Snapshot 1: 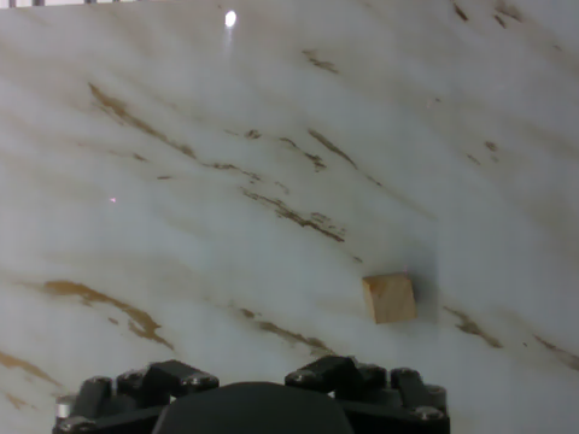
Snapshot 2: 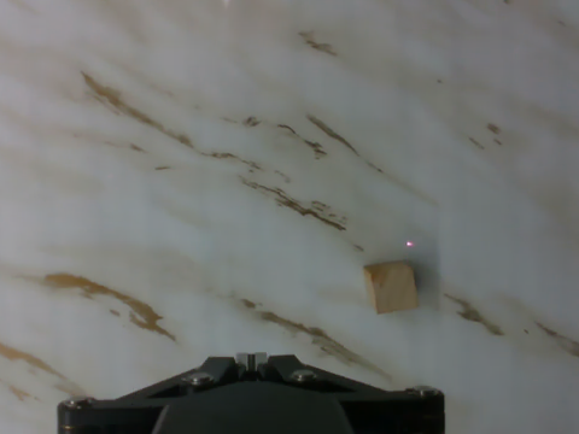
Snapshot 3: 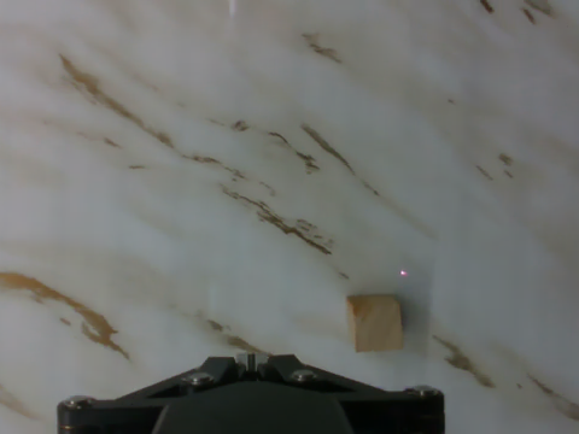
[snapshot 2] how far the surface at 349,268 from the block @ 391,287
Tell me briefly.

Straight line: 3.8 cm.

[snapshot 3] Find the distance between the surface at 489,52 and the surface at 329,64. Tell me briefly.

Best guess: 9.3 cm.

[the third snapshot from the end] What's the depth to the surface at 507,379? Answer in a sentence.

That's 43.9 cm.

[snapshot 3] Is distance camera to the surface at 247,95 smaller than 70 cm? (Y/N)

Y.

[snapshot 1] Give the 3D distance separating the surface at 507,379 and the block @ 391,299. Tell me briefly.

Around 12.2 cm, point to point.

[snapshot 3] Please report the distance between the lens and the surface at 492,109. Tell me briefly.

Somewhere near 32.8 cm.

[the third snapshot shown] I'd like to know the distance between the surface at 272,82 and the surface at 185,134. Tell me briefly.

About 5.9 cm apart.

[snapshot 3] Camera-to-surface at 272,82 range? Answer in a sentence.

The camera is 31.9 cm from the surface at 272,82.

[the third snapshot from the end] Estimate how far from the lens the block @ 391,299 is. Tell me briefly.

About 40.3 cm.

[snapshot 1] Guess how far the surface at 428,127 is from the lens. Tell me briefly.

Roughly 42.7 cm.

